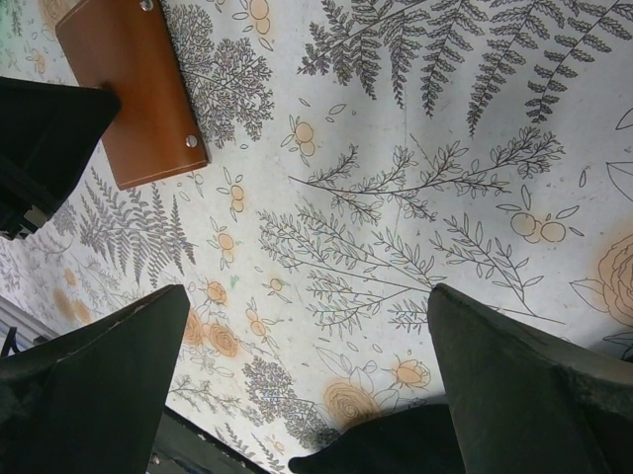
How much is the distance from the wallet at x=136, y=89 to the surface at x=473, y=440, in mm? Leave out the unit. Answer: 232
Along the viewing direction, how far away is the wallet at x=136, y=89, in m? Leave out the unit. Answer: 0.235
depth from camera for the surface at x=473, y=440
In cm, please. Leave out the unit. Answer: 10.9
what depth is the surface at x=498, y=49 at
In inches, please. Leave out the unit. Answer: 5.9
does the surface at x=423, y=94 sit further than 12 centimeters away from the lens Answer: yes
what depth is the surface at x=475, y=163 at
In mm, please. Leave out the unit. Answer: 167
